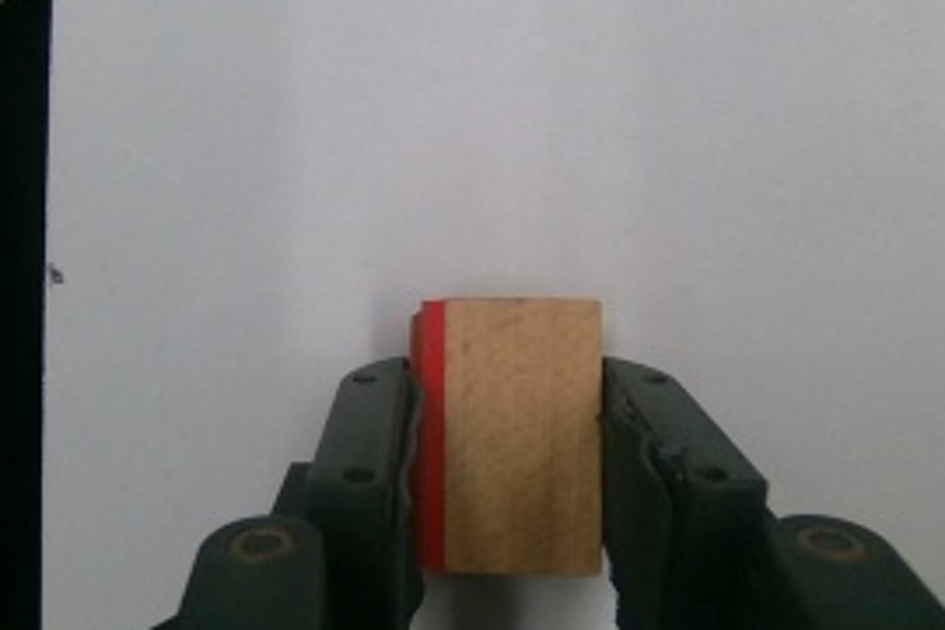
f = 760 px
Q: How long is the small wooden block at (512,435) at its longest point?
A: 3.0 cm
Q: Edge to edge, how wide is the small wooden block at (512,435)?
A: 1.9 cm
